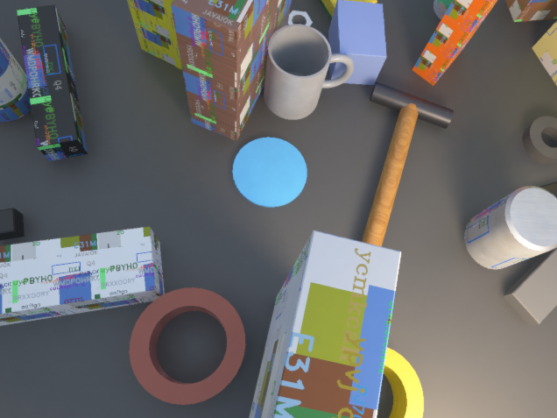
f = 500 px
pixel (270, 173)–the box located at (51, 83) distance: 11 inches.
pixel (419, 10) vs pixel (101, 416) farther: Pixel (419, 10).
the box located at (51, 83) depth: 23 inches.
